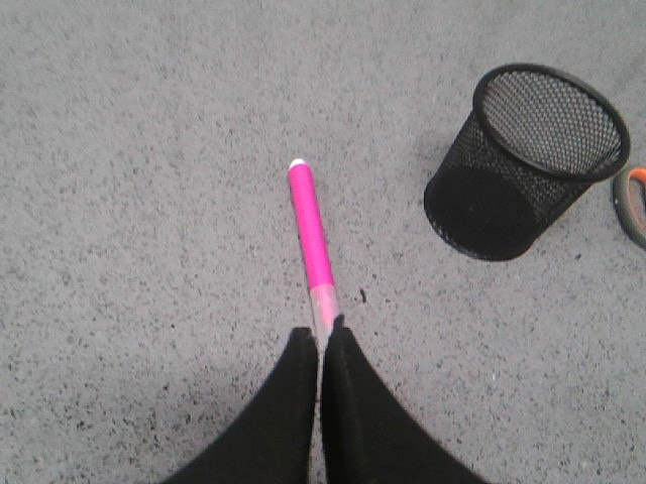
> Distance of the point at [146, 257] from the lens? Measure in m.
0.295 meters
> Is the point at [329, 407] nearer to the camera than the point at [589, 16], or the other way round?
the point at [329, 407]
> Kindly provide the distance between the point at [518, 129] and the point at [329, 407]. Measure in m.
0.280 meters
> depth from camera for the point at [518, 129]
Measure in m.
0.328 meters
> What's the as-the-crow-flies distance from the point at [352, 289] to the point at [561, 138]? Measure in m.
0.168 meters
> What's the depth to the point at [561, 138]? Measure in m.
0.325 meters
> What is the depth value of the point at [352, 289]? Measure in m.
0.306 meters
